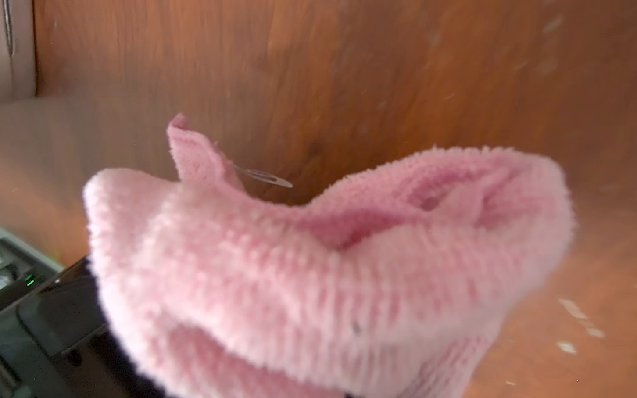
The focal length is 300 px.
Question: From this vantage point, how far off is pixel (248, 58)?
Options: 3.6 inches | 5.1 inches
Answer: 5.1 inches

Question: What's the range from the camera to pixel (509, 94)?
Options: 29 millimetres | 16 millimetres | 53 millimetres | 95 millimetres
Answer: 95 millimetres

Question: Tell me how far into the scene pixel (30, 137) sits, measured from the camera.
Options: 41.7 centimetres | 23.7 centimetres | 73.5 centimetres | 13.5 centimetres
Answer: 23.7 centimetres

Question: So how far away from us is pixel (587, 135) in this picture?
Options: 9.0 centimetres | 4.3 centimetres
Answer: 9.0 centimetres

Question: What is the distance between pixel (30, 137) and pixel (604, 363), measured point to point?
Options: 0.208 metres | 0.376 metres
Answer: 0.376 metres

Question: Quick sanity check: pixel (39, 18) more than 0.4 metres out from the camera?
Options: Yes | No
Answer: No

